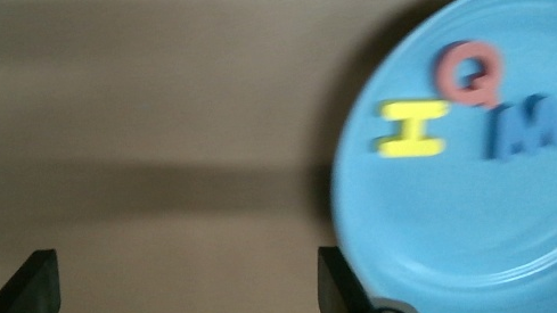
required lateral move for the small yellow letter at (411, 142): Right.
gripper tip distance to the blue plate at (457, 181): 0.16 metres.
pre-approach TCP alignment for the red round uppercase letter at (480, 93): Right by 0.14 metres, up by 0.05 metres.
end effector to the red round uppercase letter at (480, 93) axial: 0.06 metres.
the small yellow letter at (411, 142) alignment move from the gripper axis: Right by 0.11 metres, up by 0.03 metres.
